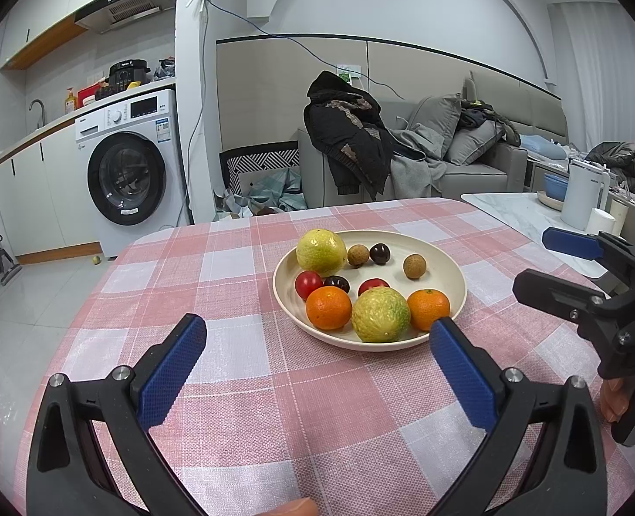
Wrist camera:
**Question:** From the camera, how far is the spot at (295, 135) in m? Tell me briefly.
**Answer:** Its depth is about 1.75 metres.

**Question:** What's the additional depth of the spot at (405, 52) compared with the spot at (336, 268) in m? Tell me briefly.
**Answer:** By about 1.33 metres.

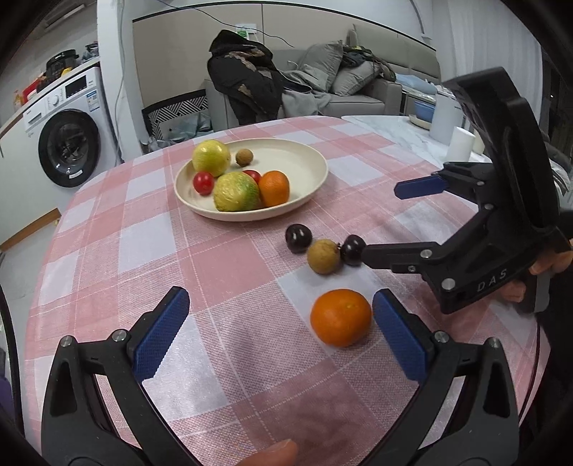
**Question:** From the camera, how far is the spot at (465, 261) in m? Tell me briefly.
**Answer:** Its depth is about 0.09 metres.

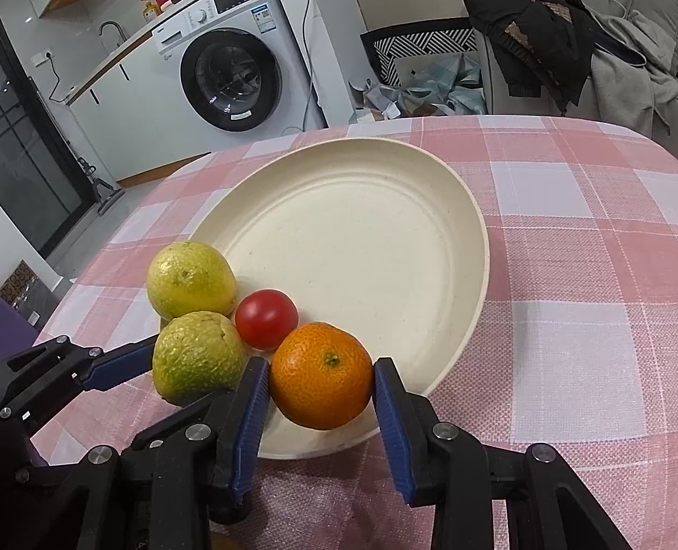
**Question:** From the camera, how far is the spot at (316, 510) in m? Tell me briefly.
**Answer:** Its depth is about 0.12 metres.

